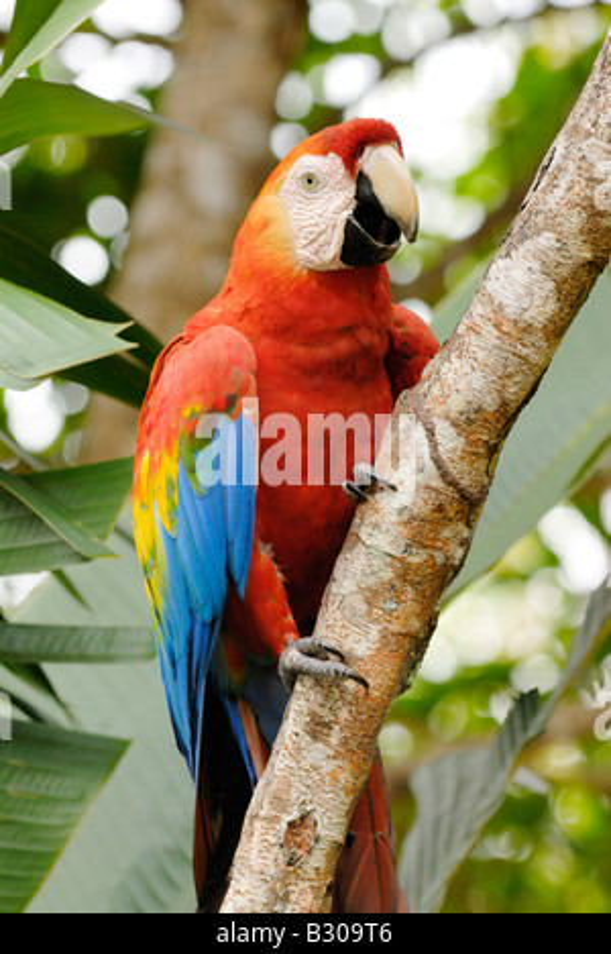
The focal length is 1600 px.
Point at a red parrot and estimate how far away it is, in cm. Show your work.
Pixel: (267, 504)
Edges: (212, 908), (316, 137)
Apparent span = √((316 − 212)² + (908 − 137)²) = 778 px
Real span ≈ 50.0 cm
Depth = focal length × real span ÷ apparent span = 1600 × 50.0 ÷ 778 = 102.8 cm
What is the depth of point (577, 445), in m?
1.075
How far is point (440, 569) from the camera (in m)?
0.853
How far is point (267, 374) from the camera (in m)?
1.034
